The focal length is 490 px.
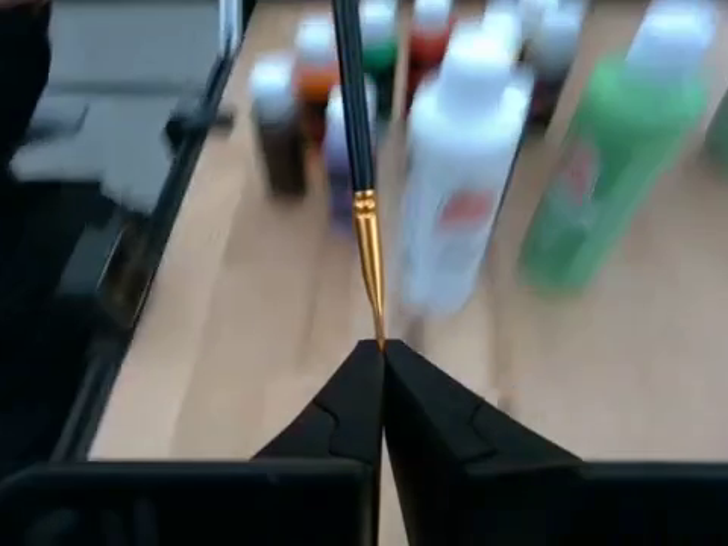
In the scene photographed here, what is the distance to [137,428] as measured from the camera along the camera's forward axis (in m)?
0.266

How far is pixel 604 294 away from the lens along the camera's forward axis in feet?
1.057

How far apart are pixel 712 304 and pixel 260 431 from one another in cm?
28.6

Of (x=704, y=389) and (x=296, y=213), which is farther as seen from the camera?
(x=296, y=213)

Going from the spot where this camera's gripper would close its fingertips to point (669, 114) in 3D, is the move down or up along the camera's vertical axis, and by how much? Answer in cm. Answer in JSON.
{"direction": "up", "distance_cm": 8.6}

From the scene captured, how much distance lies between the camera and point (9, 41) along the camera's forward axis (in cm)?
38.7

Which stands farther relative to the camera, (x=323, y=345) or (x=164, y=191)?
(x=164, y=191)

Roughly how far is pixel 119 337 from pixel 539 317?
0.262 meters

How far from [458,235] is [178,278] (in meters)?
0.193

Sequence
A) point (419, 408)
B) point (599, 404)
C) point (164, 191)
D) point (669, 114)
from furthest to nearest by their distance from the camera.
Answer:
point (164, 191)
point (599, 404)
point (669, 114)
point (419, 408)

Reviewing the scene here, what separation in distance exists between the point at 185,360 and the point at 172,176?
0.564 feet

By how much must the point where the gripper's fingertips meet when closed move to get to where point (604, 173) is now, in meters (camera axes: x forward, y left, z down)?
(0.133, -0.112, -0.067)

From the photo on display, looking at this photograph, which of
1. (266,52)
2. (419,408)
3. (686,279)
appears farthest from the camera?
(266,52)

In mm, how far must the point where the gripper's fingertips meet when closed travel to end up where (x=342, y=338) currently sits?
194

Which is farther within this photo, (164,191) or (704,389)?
(164,191)

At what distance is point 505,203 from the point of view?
370 mm

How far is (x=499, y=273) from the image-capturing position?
33.2 cm

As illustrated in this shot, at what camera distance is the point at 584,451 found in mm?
263

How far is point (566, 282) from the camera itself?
0.309 metres

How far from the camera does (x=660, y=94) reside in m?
0.215

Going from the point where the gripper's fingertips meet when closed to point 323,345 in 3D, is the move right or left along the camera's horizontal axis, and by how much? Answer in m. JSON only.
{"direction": "left", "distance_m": 0.028}

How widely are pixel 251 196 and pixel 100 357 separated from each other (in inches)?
6.22

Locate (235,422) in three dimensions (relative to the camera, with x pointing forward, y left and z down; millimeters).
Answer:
(269, 72, 84)

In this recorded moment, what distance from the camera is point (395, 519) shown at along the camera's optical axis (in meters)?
0.242

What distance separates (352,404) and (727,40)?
1.985 ft

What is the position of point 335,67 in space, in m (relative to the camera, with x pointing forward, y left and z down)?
(0.334, 0.020, -0.140)

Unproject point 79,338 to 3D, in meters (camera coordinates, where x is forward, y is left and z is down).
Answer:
(0.305, 0.185, 0.043)
